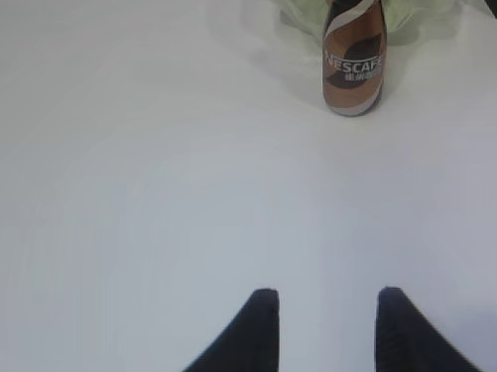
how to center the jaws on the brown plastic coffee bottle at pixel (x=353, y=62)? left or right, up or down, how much 26 millimeters to the right and 28 millimeters up.
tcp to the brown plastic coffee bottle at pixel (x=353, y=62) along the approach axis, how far 332 millimeters.
